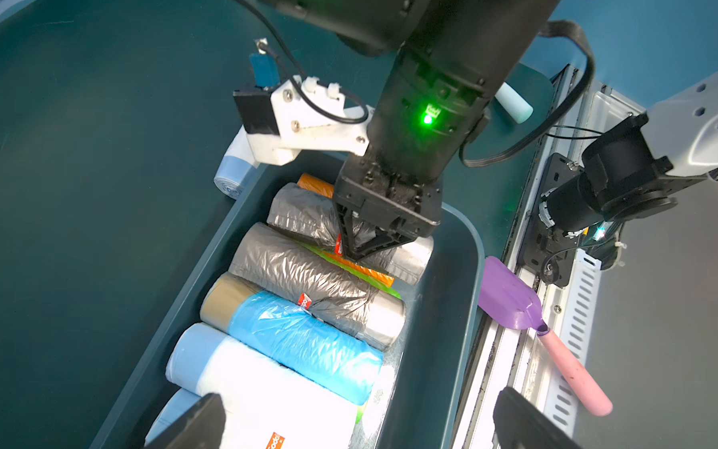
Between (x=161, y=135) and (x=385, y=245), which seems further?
(x=161, y=135)

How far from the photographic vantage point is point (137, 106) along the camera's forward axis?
13.91 inches

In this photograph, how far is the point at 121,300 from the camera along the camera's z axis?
27.2 centimetres

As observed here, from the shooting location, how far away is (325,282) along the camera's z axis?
0.728 feet

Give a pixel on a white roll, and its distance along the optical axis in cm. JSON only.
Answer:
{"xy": [268, 383], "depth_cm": 19.8}

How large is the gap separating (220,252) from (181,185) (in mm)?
137

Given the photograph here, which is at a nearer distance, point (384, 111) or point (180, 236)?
point (384, 111)

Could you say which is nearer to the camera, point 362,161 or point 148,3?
point 362,161

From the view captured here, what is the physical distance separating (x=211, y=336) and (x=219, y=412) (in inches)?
5.59

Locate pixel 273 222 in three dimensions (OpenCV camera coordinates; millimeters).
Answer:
(-79, 0, 247)

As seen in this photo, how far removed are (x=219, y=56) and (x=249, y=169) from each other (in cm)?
21.1

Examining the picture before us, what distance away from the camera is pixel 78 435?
0.228m

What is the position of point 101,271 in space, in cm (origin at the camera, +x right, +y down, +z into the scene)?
(-27.2, 4.7, 27.8)

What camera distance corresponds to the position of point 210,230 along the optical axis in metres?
0.315

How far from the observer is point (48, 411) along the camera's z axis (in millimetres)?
231

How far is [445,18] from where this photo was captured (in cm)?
13.1

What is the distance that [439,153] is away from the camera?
165mm

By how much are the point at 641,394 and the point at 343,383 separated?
0.402 meters
